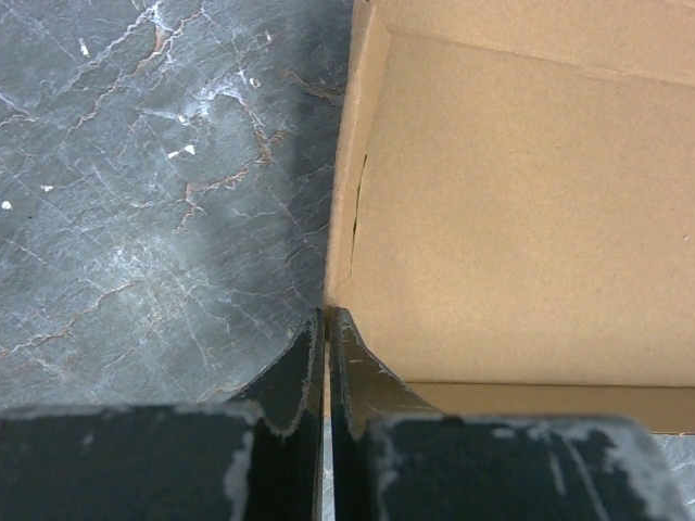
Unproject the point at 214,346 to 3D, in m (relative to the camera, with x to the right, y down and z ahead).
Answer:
(-0.049, 0.032, 0.171)

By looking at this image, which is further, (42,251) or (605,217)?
(605,217)

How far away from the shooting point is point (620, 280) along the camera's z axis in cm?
20.4

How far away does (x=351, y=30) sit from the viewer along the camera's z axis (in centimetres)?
16.3

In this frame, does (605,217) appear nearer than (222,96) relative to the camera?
No

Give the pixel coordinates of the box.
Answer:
[561, 217]

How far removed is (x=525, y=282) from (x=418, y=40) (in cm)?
10.3

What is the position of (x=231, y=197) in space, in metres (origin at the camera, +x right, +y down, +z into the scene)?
(-0.041, -0.022, 0.163)

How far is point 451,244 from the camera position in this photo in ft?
0.603

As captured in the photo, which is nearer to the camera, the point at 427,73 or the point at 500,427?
the point at 500,427

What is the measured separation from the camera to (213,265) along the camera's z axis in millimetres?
166

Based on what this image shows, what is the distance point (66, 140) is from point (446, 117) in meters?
0.131

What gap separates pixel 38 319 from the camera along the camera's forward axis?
0.155m

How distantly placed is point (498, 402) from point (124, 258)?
155 mm

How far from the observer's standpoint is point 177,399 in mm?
171

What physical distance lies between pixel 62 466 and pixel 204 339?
144mm

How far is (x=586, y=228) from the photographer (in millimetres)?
196

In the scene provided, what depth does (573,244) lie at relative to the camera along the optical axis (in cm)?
19.6
